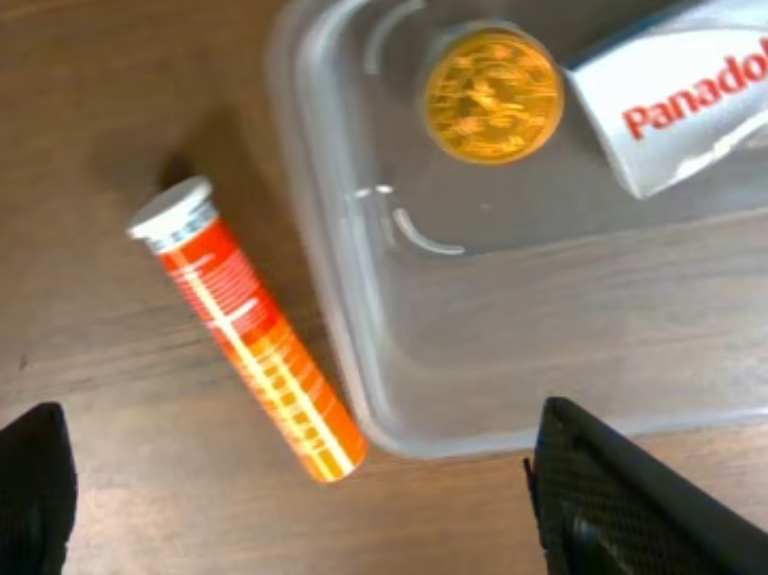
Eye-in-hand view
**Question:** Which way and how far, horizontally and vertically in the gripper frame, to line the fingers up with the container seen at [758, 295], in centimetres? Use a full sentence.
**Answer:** The sideways and vertical offset from the gripper's axis to the container seen at [758, 295] is 18.1 cm to the right and 8.4 cm down.

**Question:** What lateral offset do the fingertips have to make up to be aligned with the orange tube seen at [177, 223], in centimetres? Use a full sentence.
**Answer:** The off-center distance of the orange tube seen at [177, 223] from the gripper centerline is 4.7 cm to the left.

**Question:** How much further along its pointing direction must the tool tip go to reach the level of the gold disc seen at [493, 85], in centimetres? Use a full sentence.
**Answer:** Depth-wise, along the approach, the gold disc seen at [493, 85] lies in front of the fingers by 12.8 cm.

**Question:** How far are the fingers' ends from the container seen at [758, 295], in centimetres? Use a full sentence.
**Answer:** The container seen at [758, 295] sits 25.5 cm from the gripper's fingertips.

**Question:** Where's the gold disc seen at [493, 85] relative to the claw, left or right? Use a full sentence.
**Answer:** To line up with the gold disc seen at [493, 85], the gripper must shift right.

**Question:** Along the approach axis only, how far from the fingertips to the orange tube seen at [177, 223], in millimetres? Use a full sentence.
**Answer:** Looking down the gripper's axis, the fingertips are behind the orange tube seen at [177, 223] by 153 mm.

